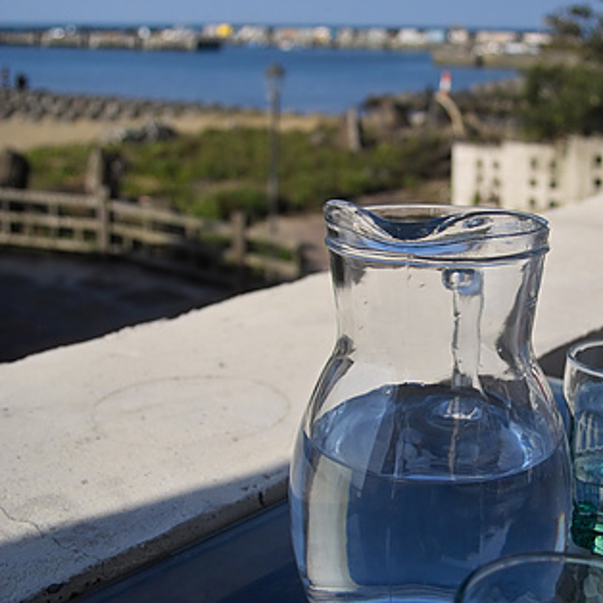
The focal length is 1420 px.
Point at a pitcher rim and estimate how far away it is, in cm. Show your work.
Location: (433, 233)
Edge pixels: (327, 229), (548, 237)
Size in the image = sqrt((548 - 327)^2 + (237 - 229)^2) = 221 px
Actual size: about 9.5 cm
Depth = focal length * actual size / size in the image = 1420 * 9.5 / 221 = 61.0 cm
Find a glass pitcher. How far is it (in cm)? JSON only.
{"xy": [425, 425], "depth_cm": 60.1}
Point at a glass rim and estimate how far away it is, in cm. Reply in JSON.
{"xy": [588, 565], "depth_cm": 51.5}
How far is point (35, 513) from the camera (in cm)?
75.7
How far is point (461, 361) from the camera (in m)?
0.611
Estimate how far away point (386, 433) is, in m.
0.597
